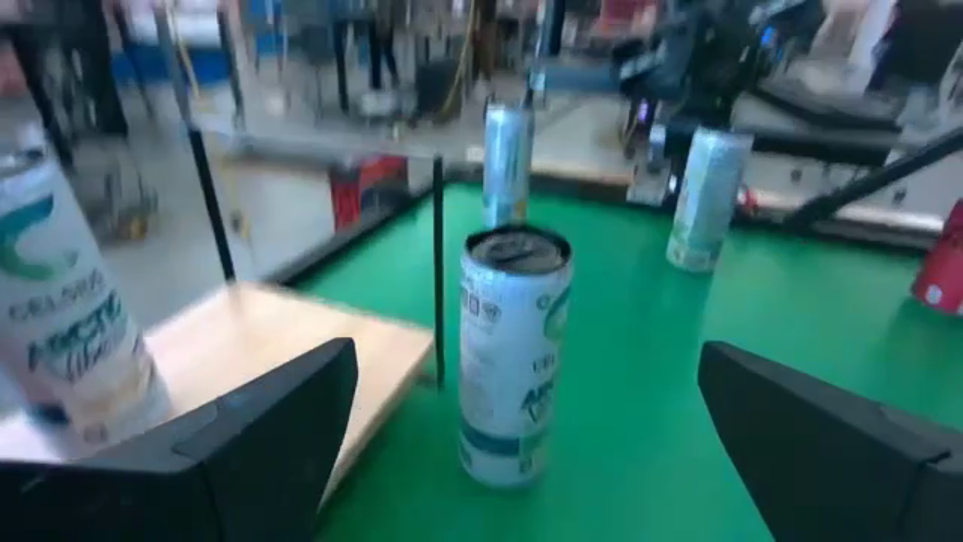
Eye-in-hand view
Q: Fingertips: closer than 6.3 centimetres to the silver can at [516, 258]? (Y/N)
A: N
